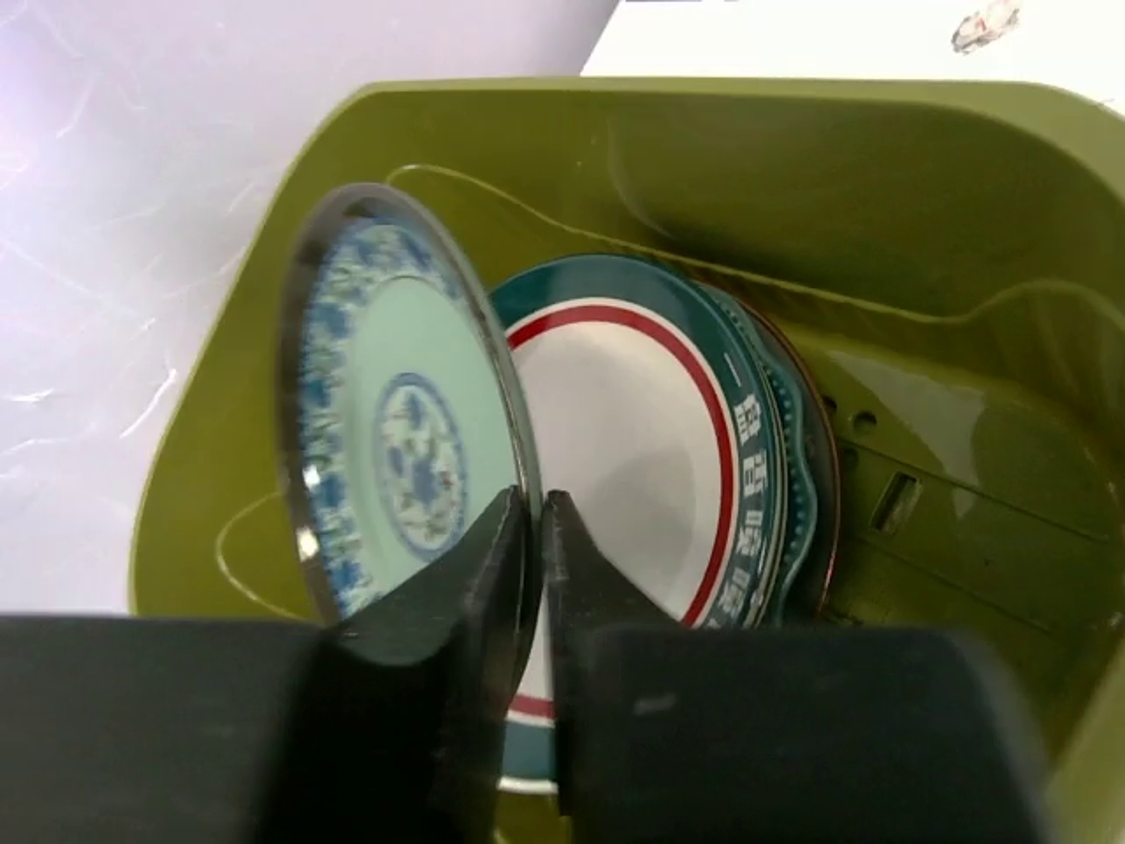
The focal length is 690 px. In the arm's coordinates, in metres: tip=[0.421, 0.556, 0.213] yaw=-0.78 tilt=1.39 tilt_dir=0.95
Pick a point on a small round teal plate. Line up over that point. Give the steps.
Small round teal plate: at (654, 422)
Where the gripper would land: (726, 580)
Gap right in the image: about -0.019 m
Gap up in the image: about 0.057 m
Image right, in the arm's axes = (cos(yaw), sin(yaw)) = (cos(-0.78), sin(-0.78)) = (0.711, -0.703)
Image up, in the arm's axes = (-sin(yaw), cos(yaw)) = (0.703, 0.711)
Move = gap right * image right + gap up * image up = -0.019 * (0.711, -0.703) + 0.057 * (0.703, 0.711) = (0.027, 0.054) m
New position = tip + move = (0.421, 0.556) + (0.027, 0.054) = (0.448, 0.610) m
Length of the move = sqrt(0.027^2 + 0.054^2) = 0.060 m
Lined up before the move (within 0.02 m)? 0.060 >= 0.02, so no
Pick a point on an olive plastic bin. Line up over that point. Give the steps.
Olive plastic bin: at (927, 232)
Where the gripper would land: (726, 580)
Gap right in the image: about 0.078 m
Gap up in the image: about 0.075 m
Image right, in the arm's axes = (cos(yaw), sin(yaw)) = (cos(-0.78), sin(-0.78)) = (0.711, -0.703)
Image up, in the arm's axes = (-sin(yaw), cos(yaw)) = (0.703, 0.711)
Move = gap right * image right + gap up * image up = 0.078 * (0.711, -0.703) + 0.075 * (0.703, 0.711) = (0.108, -0.002) m
New position = tip + move = (0.421, 0.556) + (0.108, -0.002) = (0.529, 0.554) m
Length of the move = sqrt(0.108^2 + (-0.002)^2) = 0.108 m
Lined up before the move (within 0.02 m)? 0.108 >= 0.02, so no
